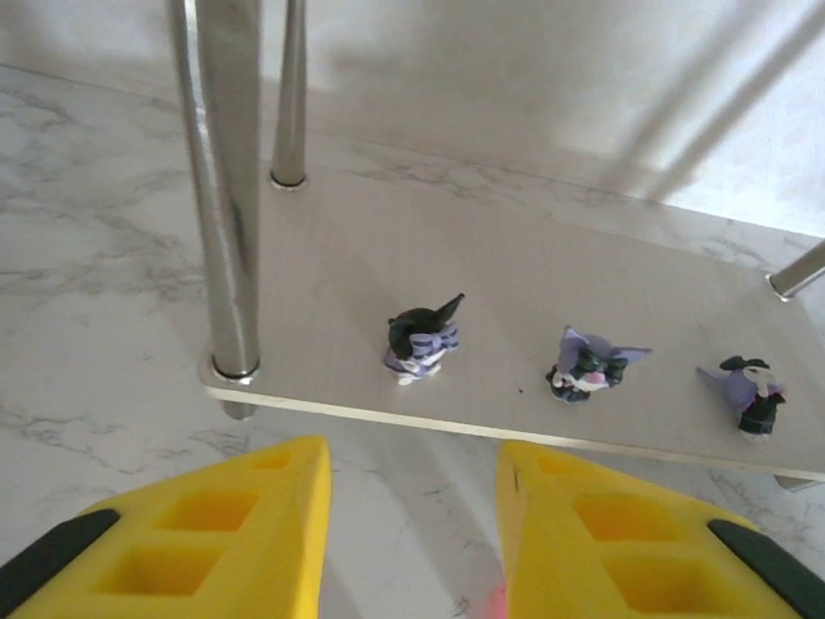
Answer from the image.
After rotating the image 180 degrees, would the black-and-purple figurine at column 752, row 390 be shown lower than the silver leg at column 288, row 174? no
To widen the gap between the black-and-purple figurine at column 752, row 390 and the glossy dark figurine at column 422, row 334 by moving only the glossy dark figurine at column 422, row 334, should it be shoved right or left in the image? left
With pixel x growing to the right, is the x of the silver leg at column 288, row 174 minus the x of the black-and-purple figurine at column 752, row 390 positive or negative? negative
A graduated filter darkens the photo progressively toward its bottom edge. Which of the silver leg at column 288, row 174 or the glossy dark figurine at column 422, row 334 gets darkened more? the glossy dark figurine
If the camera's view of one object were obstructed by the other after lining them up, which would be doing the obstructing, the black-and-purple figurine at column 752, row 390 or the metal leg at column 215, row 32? the metal leg
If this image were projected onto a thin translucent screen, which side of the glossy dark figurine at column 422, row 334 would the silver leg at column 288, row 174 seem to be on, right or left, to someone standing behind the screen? right
